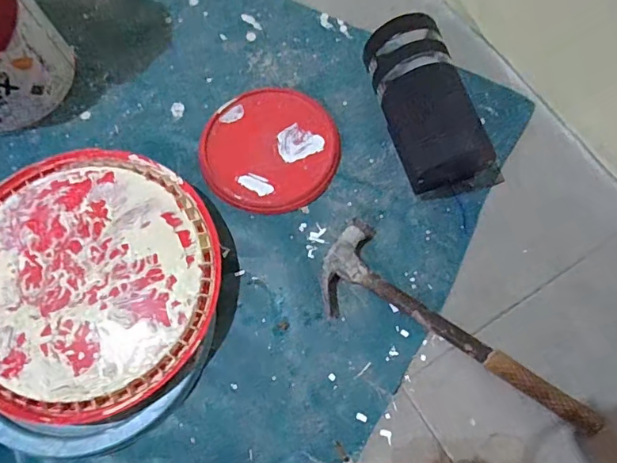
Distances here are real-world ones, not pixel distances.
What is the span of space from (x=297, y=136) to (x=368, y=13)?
0.864 ft

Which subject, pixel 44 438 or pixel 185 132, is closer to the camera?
pixel 44 438

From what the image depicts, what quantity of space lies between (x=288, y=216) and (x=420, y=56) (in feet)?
0.83

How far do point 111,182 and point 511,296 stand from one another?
50.1cm

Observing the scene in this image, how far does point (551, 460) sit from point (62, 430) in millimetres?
525

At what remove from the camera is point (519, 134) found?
0.61 metres

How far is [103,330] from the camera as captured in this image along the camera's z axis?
1.725 feet

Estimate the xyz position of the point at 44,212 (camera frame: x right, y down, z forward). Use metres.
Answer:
(-0.314, -0.023, 0.572)

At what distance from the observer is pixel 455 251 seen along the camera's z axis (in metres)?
0.57

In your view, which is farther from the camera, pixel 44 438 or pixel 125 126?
pixel 125 126

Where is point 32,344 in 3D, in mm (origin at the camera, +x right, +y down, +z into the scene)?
(-303, 124, 523)

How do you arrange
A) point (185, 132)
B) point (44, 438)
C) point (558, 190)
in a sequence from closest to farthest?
point (44, 438) → point (558, 190) → point (185, 132)

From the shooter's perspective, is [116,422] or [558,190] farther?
[558,190]

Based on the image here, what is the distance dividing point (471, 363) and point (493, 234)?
0.16m

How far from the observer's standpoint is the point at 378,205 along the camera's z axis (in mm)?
595

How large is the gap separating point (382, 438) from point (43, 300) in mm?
410

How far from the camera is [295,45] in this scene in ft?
2.24

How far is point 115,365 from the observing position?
0.52 meters

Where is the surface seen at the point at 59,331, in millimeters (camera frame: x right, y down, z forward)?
(-276, 111, 527)

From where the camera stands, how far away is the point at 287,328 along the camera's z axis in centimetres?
55.3

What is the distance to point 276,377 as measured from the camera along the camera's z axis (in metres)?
0.54

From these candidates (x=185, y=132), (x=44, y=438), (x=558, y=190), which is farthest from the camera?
(x=185, y=132)

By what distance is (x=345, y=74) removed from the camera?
661 millimetres
